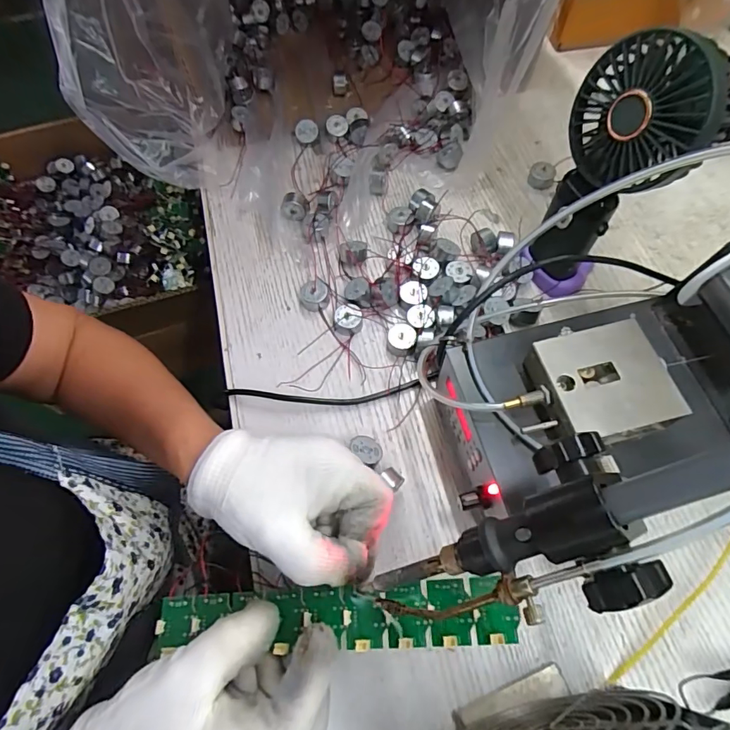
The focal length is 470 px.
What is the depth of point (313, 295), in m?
0.397
